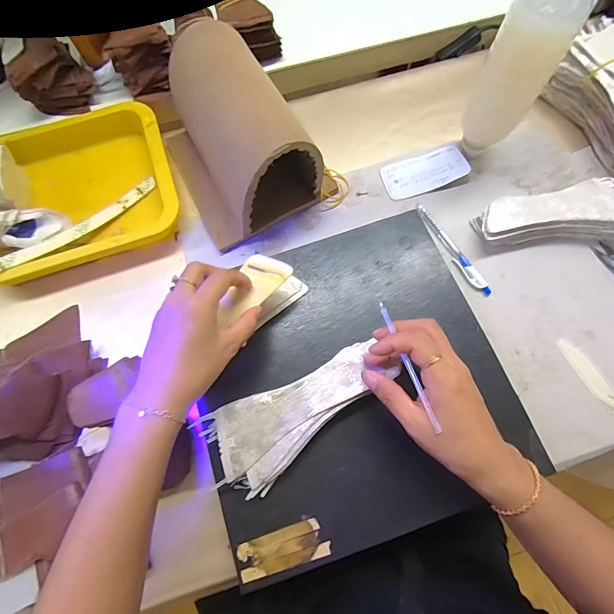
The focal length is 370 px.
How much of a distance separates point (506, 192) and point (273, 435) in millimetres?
399

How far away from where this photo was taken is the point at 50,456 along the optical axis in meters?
0.371

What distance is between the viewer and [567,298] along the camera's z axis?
41.3 centimetres

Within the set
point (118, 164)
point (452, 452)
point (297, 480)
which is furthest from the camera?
point (118, 164)

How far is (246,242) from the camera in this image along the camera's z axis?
445 mm

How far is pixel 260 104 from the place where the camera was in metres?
0.344

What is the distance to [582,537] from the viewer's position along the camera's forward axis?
0.272 metres

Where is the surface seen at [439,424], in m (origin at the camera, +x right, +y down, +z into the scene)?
(0.099, 0.088, 0.275)

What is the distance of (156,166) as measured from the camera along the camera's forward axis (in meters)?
0.440

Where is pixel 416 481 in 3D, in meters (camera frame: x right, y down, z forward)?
(0.103, 0.164, 0.345)

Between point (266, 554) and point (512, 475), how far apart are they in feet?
0.725

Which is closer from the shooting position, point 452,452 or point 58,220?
point 452,452

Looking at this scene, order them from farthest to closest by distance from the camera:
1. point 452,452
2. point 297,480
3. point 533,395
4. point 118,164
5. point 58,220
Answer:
point 118,164
point 58,220
point 533,395
point 297,480
point 452,452

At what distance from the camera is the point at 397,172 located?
1.535ft

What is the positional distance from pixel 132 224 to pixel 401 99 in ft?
1.302

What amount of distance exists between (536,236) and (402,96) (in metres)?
0.265

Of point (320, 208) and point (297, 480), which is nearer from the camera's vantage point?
point (297, 480)

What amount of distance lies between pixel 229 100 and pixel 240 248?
0.518 feet

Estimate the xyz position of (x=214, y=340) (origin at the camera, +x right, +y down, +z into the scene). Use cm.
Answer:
(-7.5, 2.7, 29.4)

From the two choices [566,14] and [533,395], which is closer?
[566,14]

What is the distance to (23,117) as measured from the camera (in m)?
0.464

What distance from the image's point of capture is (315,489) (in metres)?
0.344

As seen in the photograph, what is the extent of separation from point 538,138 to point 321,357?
16.02 inches
